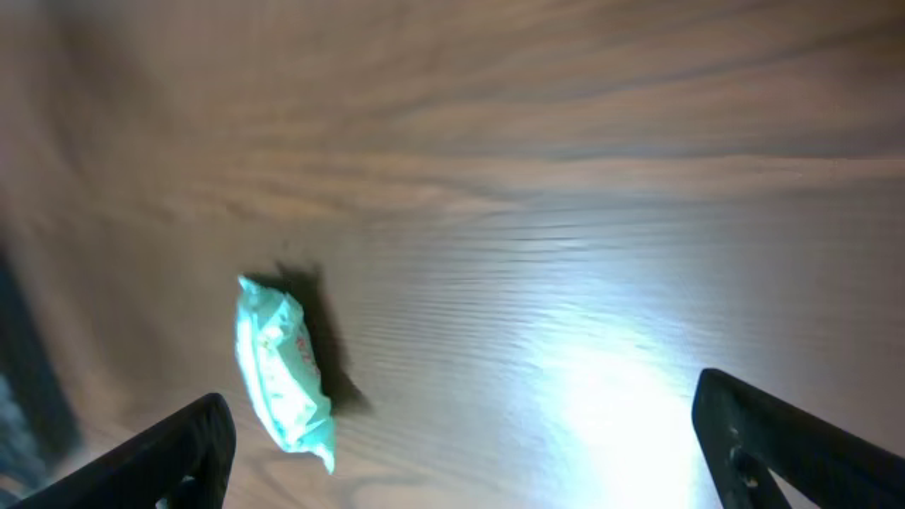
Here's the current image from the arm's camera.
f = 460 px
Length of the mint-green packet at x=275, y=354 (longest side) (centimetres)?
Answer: approximately 11.3 cm
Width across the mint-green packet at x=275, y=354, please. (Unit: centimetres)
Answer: approximately 4.3 cm
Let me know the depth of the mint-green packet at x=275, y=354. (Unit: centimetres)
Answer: approximately 27.6 cm
